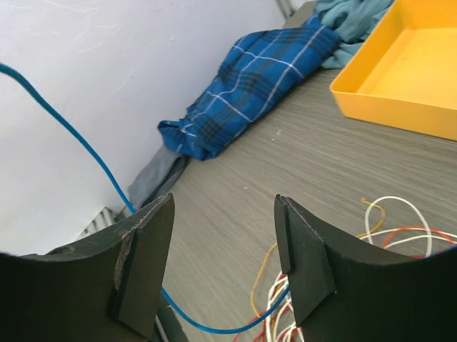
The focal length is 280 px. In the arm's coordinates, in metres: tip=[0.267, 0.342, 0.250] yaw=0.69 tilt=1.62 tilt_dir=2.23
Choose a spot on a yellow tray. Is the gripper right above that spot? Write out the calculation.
Yellow tray: pixel (397, 83)
Spot straight below the gripper: (347, 315)
Gap right in the image ≈ 0.161 m
Gap up in the image ≈ 0.288 m
Image right, in the arm's axes = (cos(yaw), sin(yaw)) = (cos(0.69), sin(0.69)) = (0.771, 0.637)
Image up, in the arm's axes = (-sin(yaw), cos(yaw)) = (-0.637, 0.771)
Move = gap right × image right + gap up × image up = 0.161 × (0.771, 0.637) + 0.288 × (-0.637, 0.771) = (-0.059, 0.325) m
Goal = tip + move = (0.267, 0.342) + (-0.059, 0.325) = (0.208, 0.667) m
Length of the move = √((-0.059)² + 0.325²) = 0.330 m
Lined up (within 0.02 m)? 0.330 ≥ 0.02, so no
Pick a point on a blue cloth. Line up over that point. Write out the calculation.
Blue cloth: pixel (267, 62)
Spot straight below the gripper: (347, 315)
Gap right in the image ≈ -0.006 m
Gap up in the image ≈ 0.422 m
Image right, in the arm's axes = (cos(yaw), sin(yaw)) = (cos(0.69), sin(0.69)) = (0.771, 0.637)
Image up, in the arm's axes = (-sin(yaw), cos(yaw)) = (-0.637, 0.771)
Move = gap right × image right + gap up × image up = -0.006 × (0.771, 0.637) + 0.422 × (-0.637, 0.771) = (-0.273, 0.322) m
Goal = tip + move = (0.267, 0.342) + (-0.273, 0.322) = (-0.006, 0.664) m
Length of the move = √((-0.273)² + 0.322²) = 0.422 m
Lined up before the move (within 0.02 m)? 0.422 ≥ 0.02, so no
